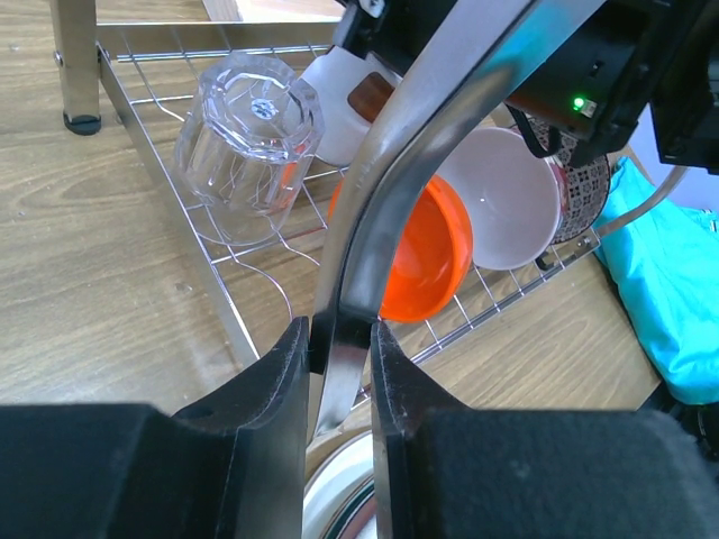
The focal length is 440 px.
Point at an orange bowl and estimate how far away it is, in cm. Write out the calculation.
Pixel: (433, 257)
Opposite edges: (408, 322), (456, 195)
Apparent size = √((456 - 408)² + (322 - 195)²) = 136 px
Physical size ≈ 9.2 cm
Distance from the camera = focal length · physical size / apparent size = 440 · 9.2 / 136 = 29.8 cm
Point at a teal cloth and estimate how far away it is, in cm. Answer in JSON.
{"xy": [660, 261], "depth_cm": 56.2}
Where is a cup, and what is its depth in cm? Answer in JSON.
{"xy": [236, 139], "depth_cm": 22.5}
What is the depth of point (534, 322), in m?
0.47
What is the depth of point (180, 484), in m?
0.04
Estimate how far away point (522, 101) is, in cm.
19.5
